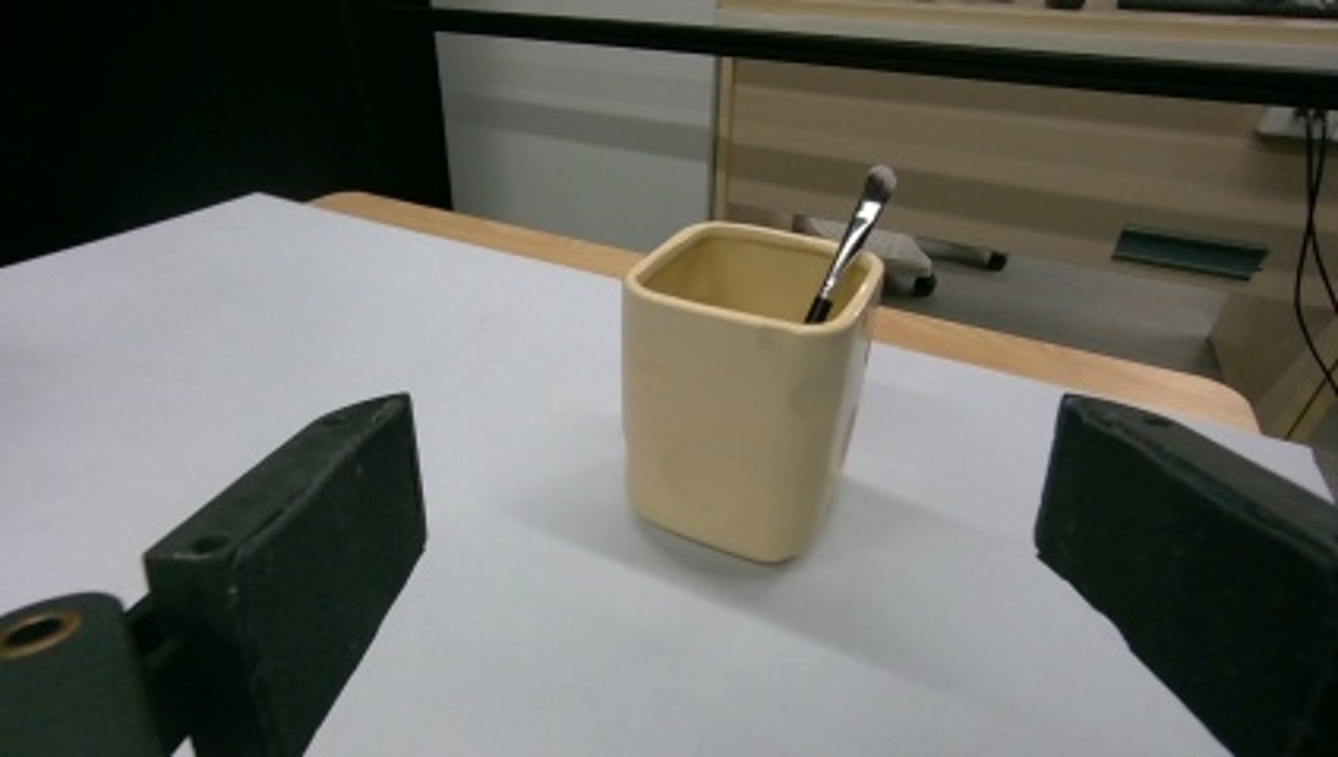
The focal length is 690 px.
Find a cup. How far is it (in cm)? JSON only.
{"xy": [740, 373], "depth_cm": 22.2}
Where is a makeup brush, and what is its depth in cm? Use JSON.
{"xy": [878, 181], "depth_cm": 25.6}
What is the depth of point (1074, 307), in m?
1.832
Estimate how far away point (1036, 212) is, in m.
1.287
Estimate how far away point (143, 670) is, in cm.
5.4
